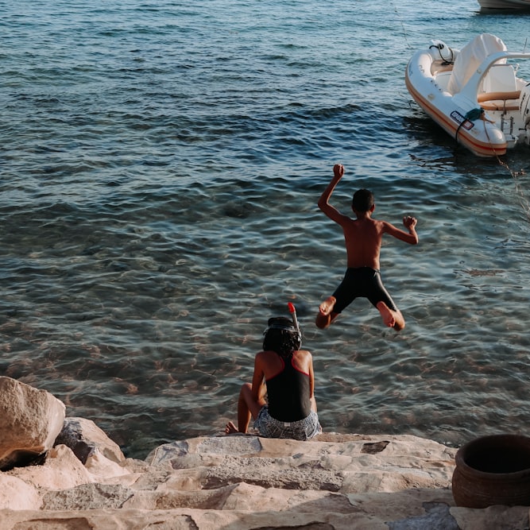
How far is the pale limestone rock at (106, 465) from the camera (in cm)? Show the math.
Endpoints: (92, 450), (131, 475)
Actual span ~ 31.3 cm
Apparent span = sqrt((131 - 92)**2 + (475 - 450)**2) = 46 px
Focal length ~ 810 px
Distance = focal length * actual span / apparent span = 810 * 31.3 / 46 = 551.2 cm
